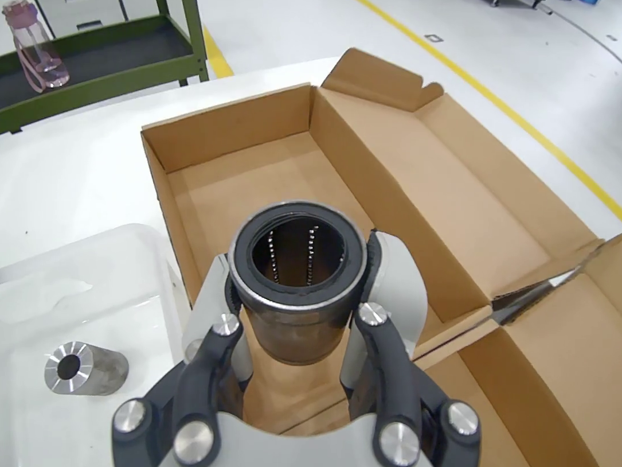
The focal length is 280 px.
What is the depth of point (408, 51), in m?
1.729
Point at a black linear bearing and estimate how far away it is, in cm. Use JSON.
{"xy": [298, 302], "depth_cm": 9.6}
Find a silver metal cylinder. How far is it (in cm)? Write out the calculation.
Position in the image: (86, 369)
Edges: (84, 395), (87, 344)
Size in pixels = sqrt((87 - 84)^2 + (395 - 344)^2) = 51 px
Actual size ≈ 3.8 cm
Depth = focal length * actual size / size in pixels = 280 * 3.8 / 51 = 20.9 cm
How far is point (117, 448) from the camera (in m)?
0.061
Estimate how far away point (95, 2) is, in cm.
117.7
